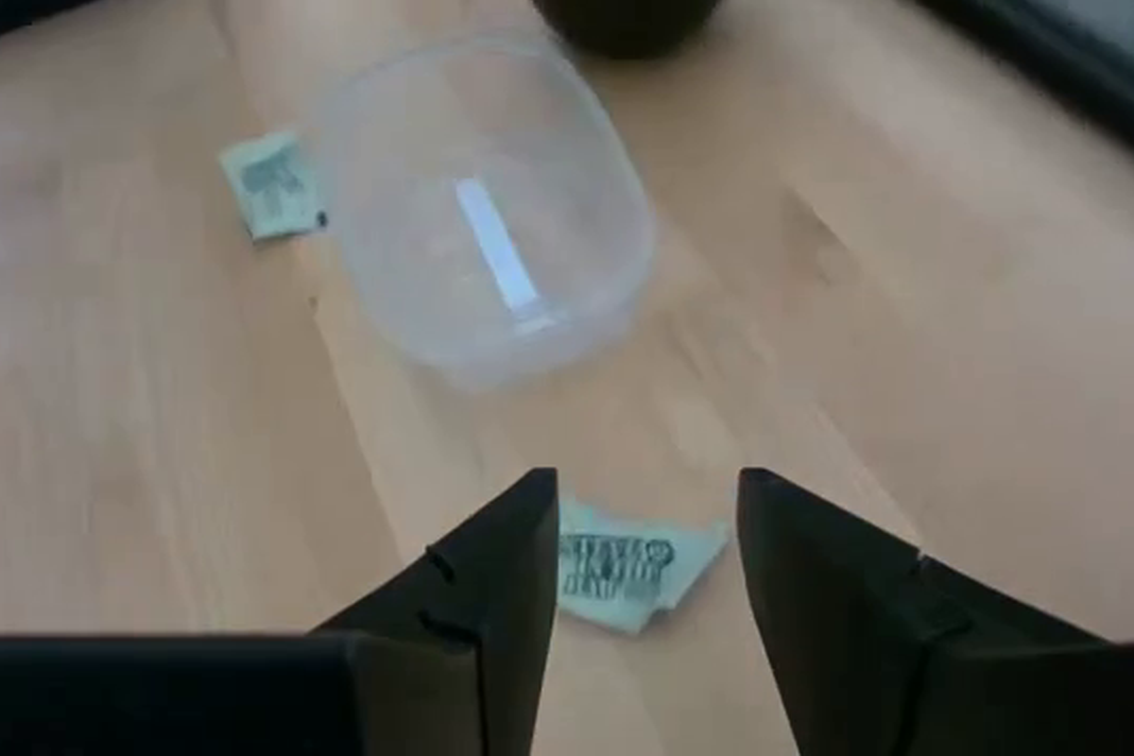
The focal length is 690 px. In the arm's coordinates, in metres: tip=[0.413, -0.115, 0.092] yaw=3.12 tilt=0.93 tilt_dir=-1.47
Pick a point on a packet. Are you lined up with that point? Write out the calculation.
Packet: pixel (627, 565)
Spot straight below the gripper: (670, 622)
Offset right in the picture ≈ -0.011 m
Offset up in the picture ≈ 0.015 m
Picture right, in the arm's axes = (cos(yaw), sin(yaw)) = (cos(3.12), sin(3.12)) = (-1.000, 0.022)
Picture up, in the arm's axes = (-sin(yaw), cos(yaw)) = (-0.022, -1.000)
Move = offset right × picture right + offset up × picture up = -0.011 × (-1.000, 0.022) + 0.015 × (-0.022, -1.000) = (0.011, -0.015) m
Target = tip + move = (0.413, -0.115) + (0.011, -0.015) = (0.424, -0.130) m
Distance to move = √(0.011² + (-0.015)²) = 0.019 m
Lined up (within 0.02 m)? 0.019 < 0.02, so yes
